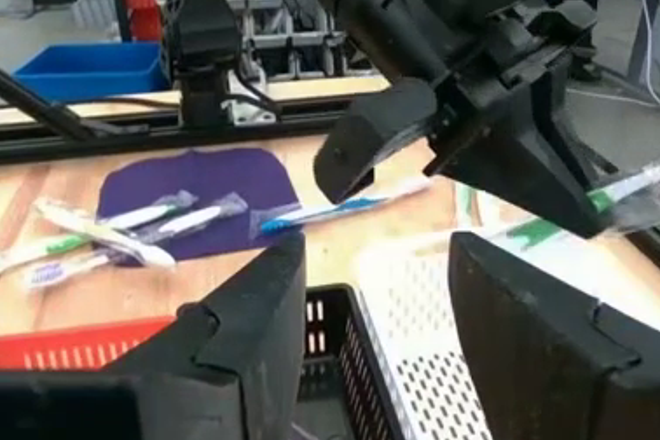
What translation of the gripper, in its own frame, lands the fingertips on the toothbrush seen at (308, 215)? Left: 0.023 m, down: 0.178 m and forward: 0.373 m
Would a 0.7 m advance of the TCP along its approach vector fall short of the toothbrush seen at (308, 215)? No
